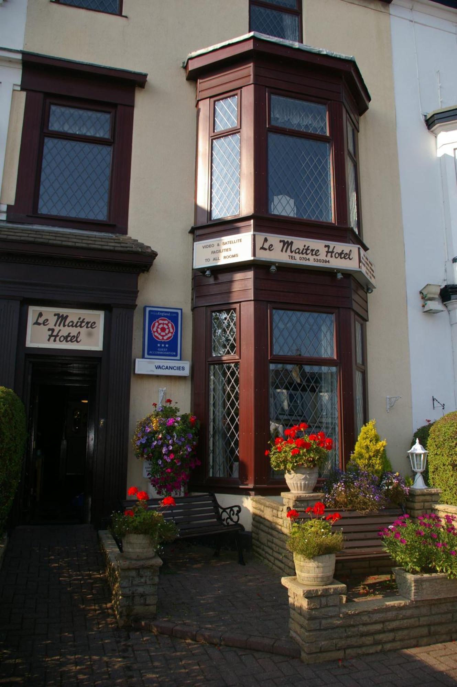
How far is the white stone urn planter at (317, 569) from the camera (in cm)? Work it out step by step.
Opposite edges: (294, 569), (334, 569)
Real size ≈ 34.0 cm
Apparent size = 334 − 294 = 40 px
Focal length ≈ 540 px
Distance from the camera = focal length × real size ÷ apparent size = 540 × 34.0 ÷ 40 = 459.0 cm
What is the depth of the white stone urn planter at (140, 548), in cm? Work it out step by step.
Opposite edges: (121, 547), (155, 547)
Real size ≈ 31.5 cm
Apparent size = 155 − 121 = 34 px
Distance from the camera = focal length × real size ÷ apparent size = 540 × 31.5 ÷ 34 = 500.3 cm
